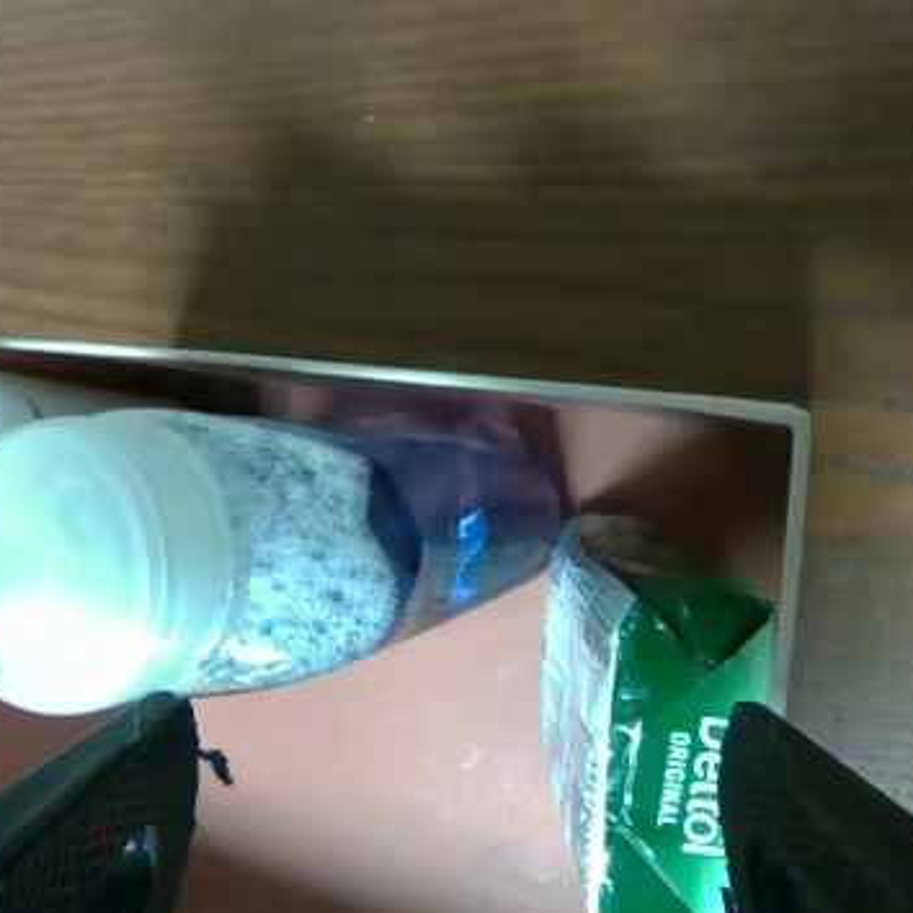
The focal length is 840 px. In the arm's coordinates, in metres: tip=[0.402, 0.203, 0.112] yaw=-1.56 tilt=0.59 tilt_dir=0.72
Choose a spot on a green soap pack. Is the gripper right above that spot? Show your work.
Green soap pack: pixel (658, 630)
Where the gripper would land: (569, 669)
Gap right in the picture ≈ 0.018 m
Gap up in the picture ≈ 0.012 m
Picture right, in the arm's axes = (cos(yaw), sin(yaw)) = (cos(-1.56), sin(-1.56)) = (0.011, -1.000)
Picture up, in the arm's axes = (-sin(yaw), cos(yaw)) = (1.000, 0.011)
Move = gap right · picture right + gap up · picture up = 0.018 · (0.011, -1.000) + 0.012 · (1.000, 0.011) = (0.012, -0.018) m
Target = tip + move = (0.402, 0.203) + (0.012, -0.018) = (0.414, 0.185) m
Length of the move = √(0.012² + (-0.018)²) = 0.022 m
Lined up (within 0.02 m)? 0.022 ≥ 0.02, so no
